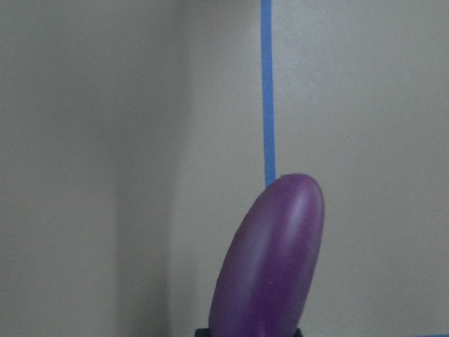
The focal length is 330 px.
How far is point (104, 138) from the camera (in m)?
0.269
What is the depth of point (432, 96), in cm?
30.4
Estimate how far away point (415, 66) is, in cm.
30.4
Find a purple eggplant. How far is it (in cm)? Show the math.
Pixel: (264, 281)
Edge pixels: (230, 247), (313, 270)
Size in pixels = √((313 − 230)² + (270 − 247)²) = 86 px
Actual size ≈ 3.5 cm
Distance from the camera = focal length × actual size ÷ size in pixels = 330 × 3.5 ÷ 86 = 13.4 cm
